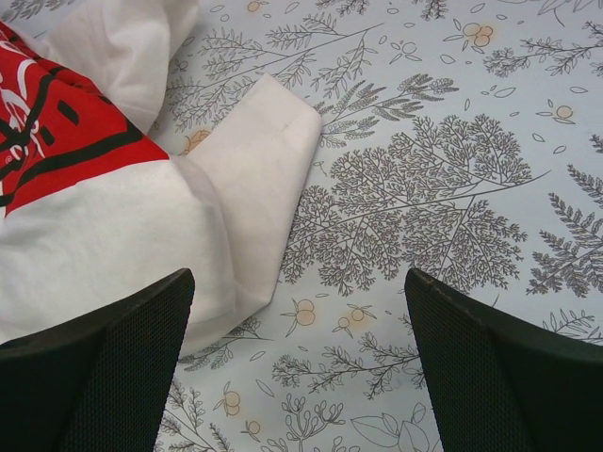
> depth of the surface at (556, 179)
7.6 in.
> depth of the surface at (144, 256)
7.1 in.
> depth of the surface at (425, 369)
4.9 in.
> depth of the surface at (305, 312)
8.5 in.
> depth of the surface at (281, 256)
8.8 in.
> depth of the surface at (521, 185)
7.8 in.
